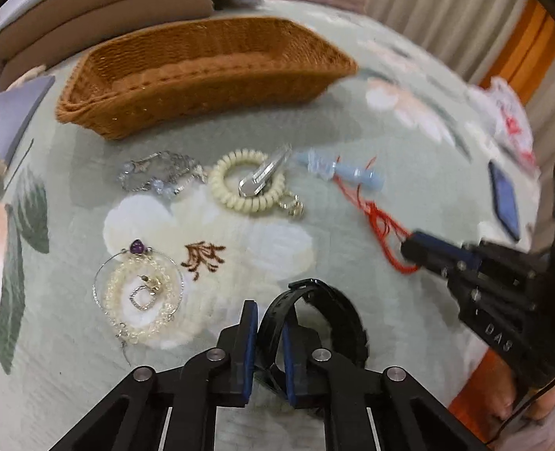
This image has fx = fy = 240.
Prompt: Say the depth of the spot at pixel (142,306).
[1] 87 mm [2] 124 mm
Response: [2]

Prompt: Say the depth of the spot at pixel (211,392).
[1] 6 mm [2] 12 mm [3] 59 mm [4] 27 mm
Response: [3]

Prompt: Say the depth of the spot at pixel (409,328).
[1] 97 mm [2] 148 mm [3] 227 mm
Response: [2]

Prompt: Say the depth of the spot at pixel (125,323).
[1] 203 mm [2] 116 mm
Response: [2]

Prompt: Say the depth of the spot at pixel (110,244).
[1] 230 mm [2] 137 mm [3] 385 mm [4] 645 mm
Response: [2]

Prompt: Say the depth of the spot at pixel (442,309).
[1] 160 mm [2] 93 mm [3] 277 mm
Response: [1]

